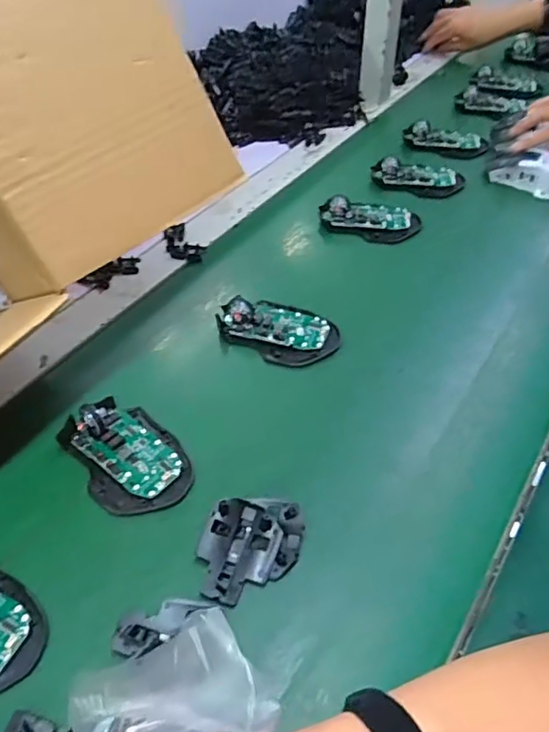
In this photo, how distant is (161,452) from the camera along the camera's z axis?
443 mm

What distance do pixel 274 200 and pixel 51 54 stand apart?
0.365 m

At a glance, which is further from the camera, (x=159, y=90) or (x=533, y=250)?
(x=533, y=250)

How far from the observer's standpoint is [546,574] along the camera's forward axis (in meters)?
0.372

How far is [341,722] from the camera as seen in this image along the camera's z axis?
0.261m

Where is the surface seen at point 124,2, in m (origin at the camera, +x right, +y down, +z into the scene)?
(-0.104, -0.252, 0.395)

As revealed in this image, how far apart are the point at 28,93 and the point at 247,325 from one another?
0.820 feet

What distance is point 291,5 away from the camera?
107.4 centimetres

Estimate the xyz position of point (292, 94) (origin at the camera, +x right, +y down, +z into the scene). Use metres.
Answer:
(0.027, -0.404, 0.845)

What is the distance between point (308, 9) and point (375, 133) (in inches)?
16.31

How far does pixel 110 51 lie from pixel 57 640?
1.293 feet

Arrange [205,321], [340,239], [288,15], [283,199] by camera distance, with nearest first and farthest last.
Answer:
[205,321], [340,239], [283,199], [288,15]

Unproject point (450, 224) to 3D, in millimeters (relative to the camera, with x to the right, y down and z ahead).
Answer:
(202, -163, 654)

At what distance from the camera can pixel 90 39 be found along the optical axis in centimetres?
39.1

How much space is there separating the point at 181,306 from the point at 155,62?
9.06 inches

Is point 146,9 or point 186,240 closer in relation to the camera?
point 146,9

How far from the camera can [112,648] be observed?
0.343 metres

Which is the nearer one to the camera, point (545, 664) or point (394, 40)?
point (545, 664)

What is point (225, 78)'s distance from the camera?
86.3 cm

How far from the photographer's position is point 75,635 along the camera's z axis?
0.354 meters

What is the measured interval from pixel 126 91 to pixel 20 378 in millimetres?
262

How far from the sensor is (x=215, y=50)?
88.3 cm

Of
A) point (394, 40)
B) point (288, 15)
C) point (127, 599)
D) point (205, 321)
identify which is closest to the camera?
point (127, 599)
